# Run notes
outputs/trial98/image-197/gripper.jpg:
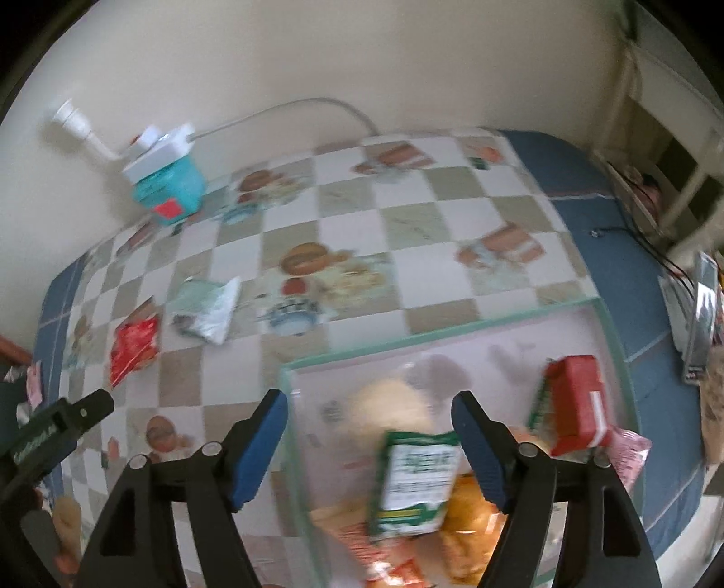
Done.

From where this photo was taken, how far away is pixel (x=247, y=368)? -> 23.3cm
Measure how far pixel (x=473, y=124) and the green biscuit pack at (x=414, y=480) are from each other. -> 47.6cm
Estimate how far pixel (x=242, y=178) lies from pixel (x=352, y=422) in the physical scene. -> 36.9cm
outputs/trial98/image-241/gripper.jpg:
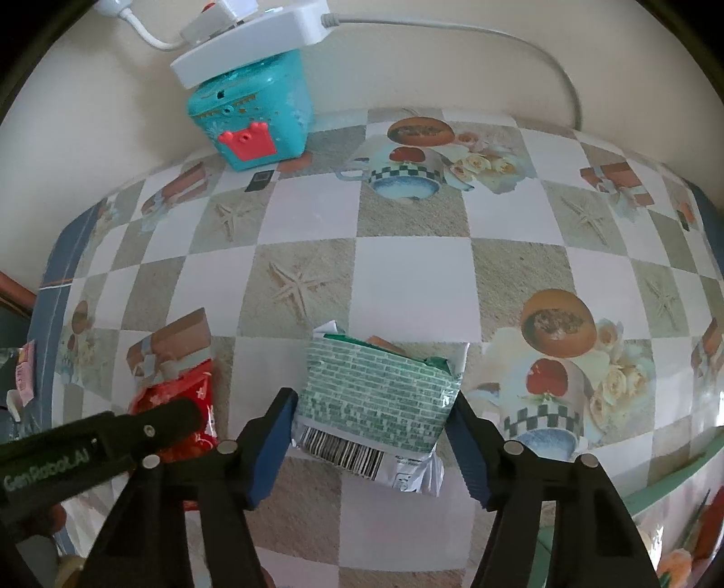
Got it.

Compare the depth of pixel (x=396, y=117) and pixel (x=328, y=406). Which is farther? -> pixel (x=396, y=117)
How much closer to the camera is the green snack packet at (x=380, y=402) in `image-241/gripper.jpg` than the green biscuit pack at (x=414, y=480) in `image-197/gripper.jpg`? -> 3.1cm
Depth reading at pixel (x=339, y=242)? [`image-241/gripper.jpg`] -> 16.0cm
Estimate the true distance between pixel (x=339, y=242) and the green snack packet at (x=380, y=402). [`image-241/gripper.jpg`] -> 9.9cm
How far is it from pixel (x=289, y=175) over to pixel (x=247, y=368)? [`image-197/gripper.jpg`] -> 25.8cm
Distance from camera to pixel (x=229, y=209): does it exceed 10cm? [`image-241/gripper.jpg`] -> yes
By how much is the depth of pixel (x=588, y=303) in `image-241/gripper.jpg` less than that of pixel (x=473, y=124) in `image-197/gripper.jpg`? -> 21.6cm
